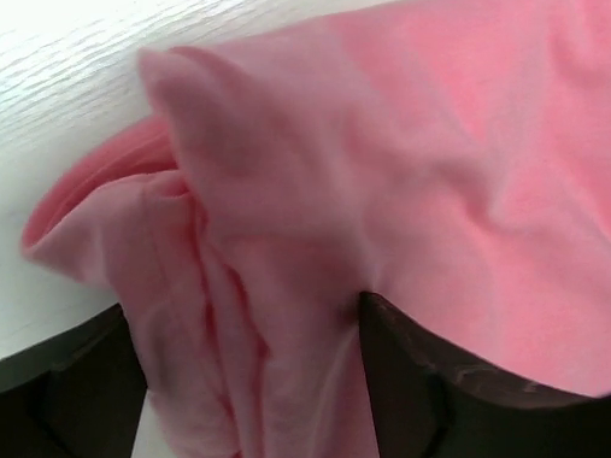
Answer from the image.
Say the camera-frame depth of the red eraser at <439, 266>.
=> No red eraser visible
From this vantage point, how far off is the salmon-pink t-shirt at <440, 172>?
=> 5.6in
